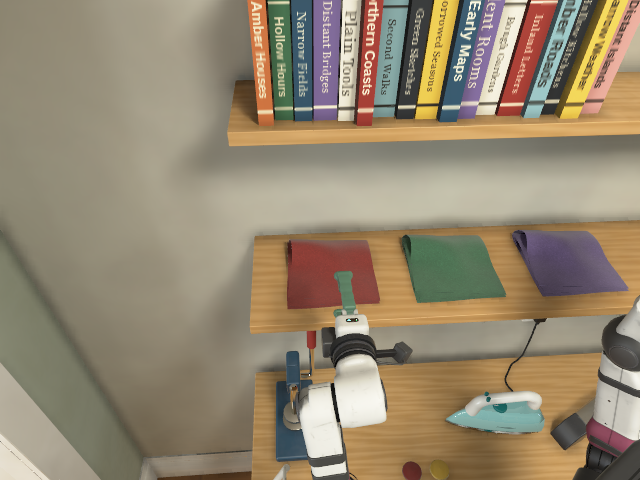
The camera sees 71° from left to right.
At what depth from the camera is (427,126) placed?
73.3 cm

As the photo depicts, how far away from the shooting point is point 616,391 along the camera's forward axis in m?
0.733

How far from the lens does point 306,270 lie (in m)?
1.031

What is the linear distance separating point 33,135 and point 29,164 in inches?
3.00

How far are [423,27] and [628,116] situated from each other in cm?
40.1

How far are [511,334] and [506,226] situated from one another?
0.519 meters

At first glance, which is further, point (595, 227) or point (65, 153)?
point (595, 227)

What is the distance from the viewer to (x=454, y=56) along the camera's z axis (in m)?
0.671

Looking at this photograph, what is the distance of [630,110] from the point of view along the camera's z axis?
0.780 meters

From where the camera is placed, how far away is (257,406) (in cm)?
143.1

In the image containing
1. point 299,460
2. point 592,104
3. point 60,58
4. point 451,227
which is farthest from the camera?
point 299,460

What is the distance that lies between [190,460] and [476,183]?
1.710 metres

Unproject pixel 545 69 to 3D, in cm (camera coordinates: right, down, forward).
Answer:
(35.0, -26.5, 70.1)

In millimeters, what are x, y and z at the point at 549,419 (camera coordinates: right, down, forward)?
(716, 560, 1408)

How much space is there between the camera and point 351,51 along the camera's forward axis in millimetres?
669

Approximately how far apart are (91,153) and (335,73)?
22.29 inches

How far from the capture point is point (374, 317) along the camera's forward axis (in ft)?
3.105

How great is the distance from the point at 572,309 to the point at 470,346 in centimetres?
61.6

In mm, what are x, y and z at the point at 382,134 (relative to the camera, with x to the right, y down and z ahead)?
(102, -172, 735)

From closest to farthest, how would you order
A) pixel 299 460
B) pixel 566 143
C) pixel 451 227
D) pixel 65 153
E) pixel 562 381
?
pixel 65 153 < pixel 566 143 < pixel 451 227 < pixel 299 460 < pixel 562 381

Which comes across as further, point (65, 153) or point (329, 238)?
point (329, 238)

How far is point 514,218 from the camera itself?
1154 millimetres

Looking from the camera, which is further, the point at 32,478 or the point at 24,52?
the point at 32,478
